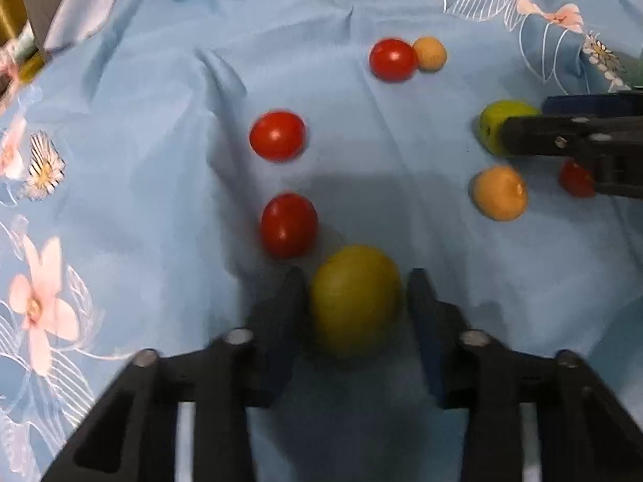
estimated depth of the blue floral cloth @ (192, 26) ... 248 mm
the yellow-green fruit @ (356, 299) grasp width ... 33 mm
